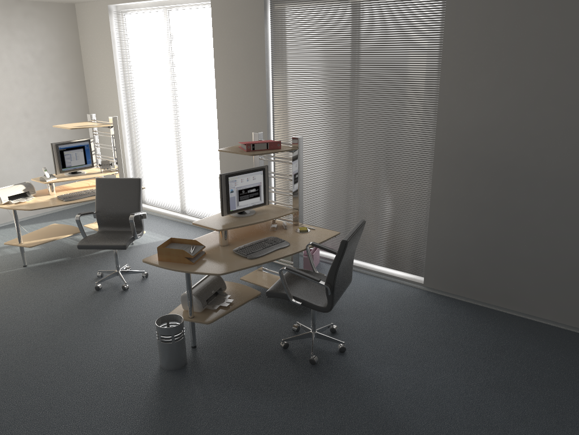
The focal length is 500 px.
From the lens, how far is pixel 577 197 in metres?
4.03

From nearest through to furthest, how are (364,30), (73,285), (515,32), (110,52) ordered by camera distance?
(515,32) < (364,30) < (73,285) < (110,52)

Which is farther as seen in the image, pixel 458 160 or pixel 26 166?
pixel 26 166

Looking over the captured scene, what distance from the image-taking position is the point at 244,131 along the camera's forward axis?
5997mm

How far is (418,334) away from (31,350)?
3.21 metres

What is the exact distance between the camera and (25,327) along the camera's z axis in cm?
444

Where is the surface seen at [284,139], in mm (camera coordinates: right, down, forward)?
(-62, -892, 5755)

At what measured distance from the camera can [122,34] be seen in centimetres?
699

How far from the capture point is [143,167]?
747 cm

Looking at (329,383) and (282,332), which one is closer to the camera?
(329,383)

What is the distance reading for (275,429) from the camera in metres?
3.21

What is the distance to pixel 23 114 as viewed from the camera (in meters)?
7.06

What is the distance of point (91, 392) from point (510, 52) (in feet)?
13.6

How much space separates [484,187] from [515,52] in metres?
1.15

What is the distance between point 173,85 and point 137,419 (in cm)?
456

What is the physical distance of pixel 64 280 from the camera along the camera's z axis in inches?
211

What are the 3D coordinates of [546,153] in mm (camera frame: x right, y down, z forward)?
(2093, -518, 4083)

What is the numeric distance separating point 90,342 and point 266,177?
6.79 ft

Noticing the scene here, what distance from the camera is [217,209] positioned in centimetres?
676

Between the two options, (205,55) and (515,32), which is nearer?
(515,32)

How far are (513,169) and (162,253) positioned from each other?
3000 mm

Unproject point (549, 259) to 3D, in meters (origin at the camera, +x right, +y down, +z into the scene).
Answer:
(2.22, 0.36, 4.28)

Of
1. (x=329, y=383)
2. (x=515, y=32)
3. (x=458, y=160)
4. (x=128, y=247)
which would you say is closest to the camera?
(x=329, y=383)
